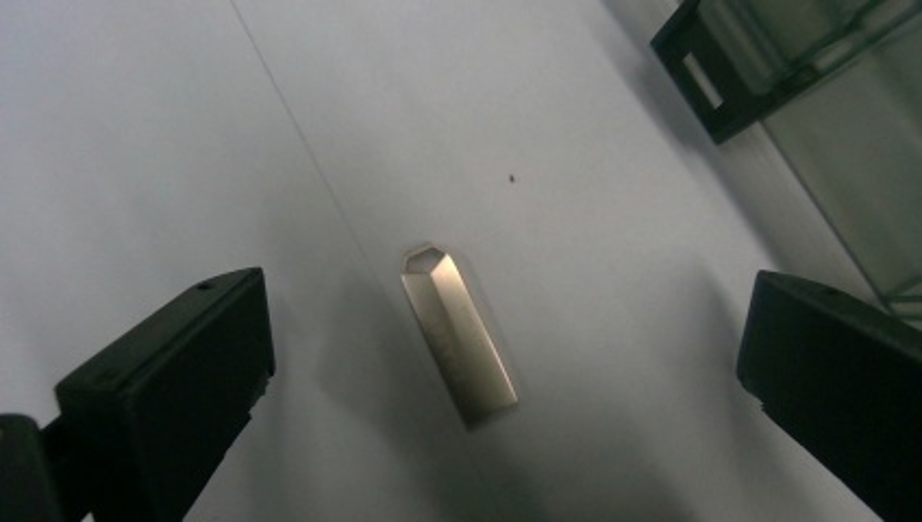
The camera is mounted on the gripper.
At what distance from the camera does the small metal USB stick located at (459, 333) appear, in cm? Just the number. 10.4
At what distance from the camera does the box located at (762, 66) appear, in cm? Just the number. 8.0
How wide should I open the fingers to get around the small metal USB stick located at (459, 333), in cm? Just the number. 1.2
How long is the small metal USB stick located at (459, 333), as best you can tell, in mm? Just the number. 39
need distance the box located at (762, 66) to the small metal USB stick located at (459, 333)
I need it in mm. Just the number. 75
